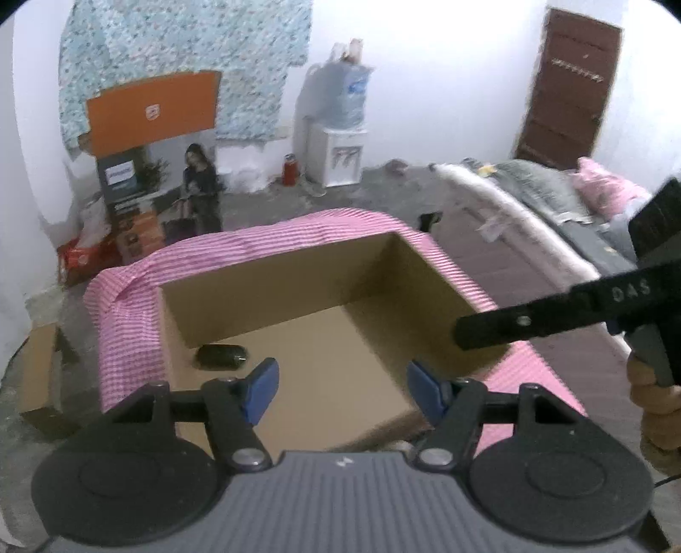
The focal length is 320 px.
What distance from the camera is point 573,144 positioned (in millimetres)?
2062

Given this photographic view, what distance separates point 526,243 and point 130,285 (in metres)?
0.799

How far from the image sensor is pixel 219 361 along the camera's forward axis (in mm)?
359

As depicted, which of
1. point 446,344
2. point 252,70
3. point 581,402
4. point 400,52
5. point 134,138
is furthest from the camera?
point 400,52

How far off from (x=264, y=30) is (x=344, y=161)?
0.921 meters

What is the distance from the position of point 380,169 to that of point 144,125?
65.98 inches

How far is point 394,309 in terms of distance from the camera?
46.9 centimetres

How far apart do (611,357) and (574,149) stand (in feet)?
8.456

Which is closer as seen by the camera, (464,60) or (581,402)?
(581,402)

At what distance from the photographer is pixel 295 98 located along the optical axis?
1.600m

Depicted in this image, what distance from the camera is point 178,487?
4.6 cm

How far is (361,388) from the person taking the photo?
14.47 inches

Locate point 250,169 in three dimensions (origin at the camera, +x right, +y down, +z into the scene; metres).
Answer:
(-0.529, -0.695, 1.684)

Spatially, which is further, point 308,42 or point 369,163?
point 369,163

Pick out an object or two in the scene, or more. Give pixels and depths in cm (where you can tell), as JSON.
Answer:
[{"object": "small carton", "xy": [41, 374]}, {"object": "open cardboard box", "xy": [298, 263], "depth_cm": 38.2}, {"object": "pink checked cloth", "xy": [128, 323], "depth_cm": 37.9}, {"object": "water dispenser", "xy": [336, 157]}]

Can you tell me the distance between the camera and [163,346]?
0.247 meters

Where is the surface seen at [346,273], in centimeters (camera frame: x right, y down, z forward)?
(0.5, -2.4, 43.0)

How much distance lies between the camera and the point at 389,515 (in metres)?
0.045
